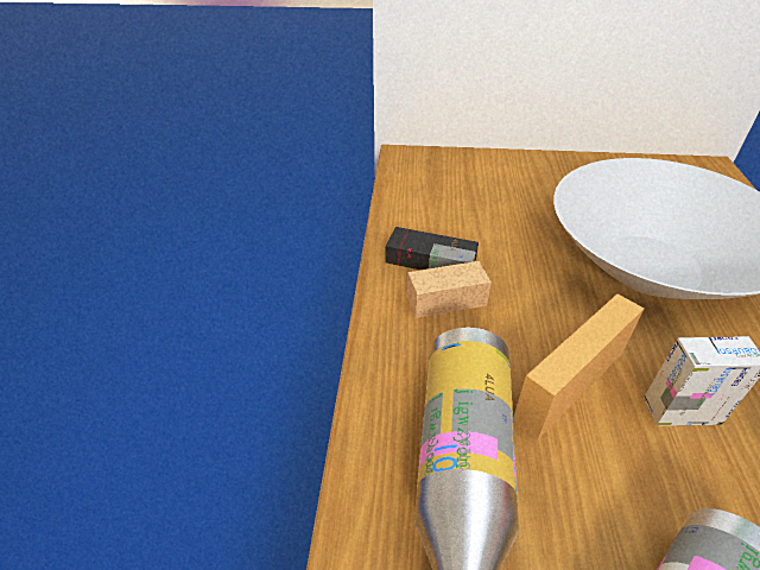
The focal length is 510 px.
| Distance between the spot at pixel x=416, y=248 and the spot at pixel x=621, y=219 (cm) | 26 |
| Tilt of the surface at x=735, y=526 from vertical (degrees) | 69 |
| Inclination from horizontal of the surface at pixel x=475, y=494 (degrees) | 4 |
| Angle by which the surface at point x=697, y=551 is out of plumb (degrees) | 47 |
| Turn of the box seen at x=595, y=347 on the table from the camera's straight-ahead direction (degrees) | 48 |
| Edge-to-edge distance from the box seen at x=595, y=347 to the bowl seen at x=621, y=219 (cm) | 2 |
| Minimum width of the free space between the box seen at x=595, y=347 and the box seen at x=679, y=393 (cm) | 4 |
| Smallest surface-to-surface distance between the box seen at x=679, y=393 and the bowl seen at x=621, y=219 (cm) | 5 |
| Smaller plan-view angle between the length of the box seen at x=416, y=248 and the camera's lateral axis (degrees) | 18 |
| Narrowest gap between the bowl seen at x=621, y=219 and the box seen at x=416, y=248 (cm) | 9 |
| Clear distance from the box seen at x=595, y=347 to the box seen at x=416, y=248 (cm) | 14 |
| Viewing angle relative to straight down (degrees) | 48 |
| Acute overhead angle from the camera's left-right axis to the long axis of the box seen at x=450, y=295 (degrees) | 13 |
